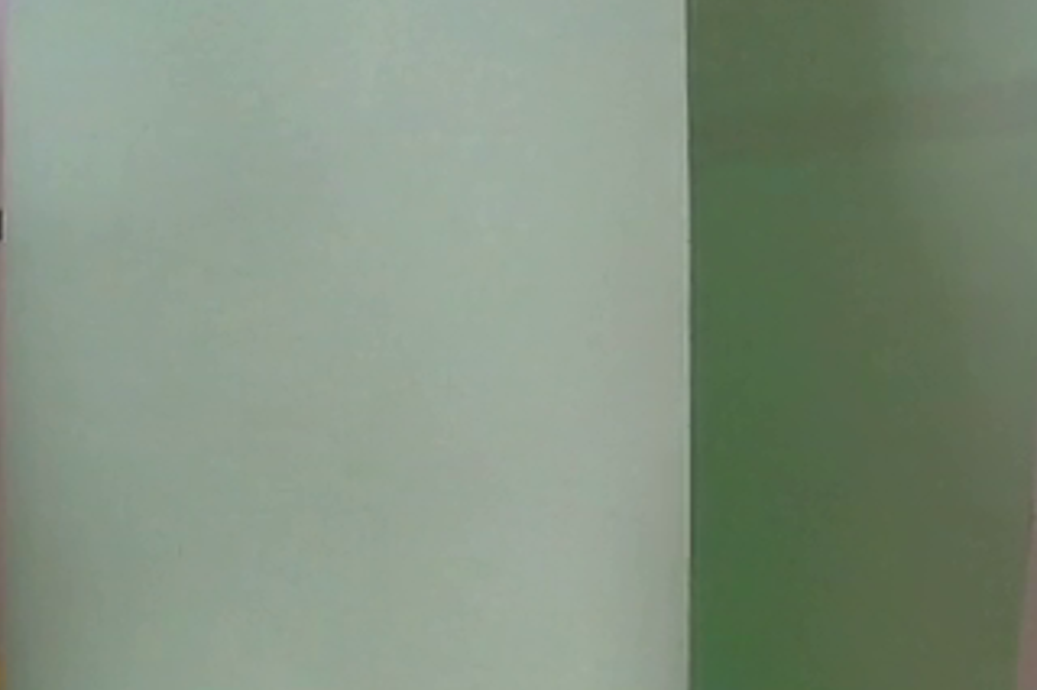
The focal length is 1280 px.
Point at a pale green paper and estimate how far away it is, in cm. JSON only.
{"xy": [873, 82], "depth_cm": 10.2}
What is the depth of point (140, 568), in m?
0.14
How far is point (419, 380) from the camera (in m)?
0.12
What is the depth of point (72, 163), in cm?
13.8
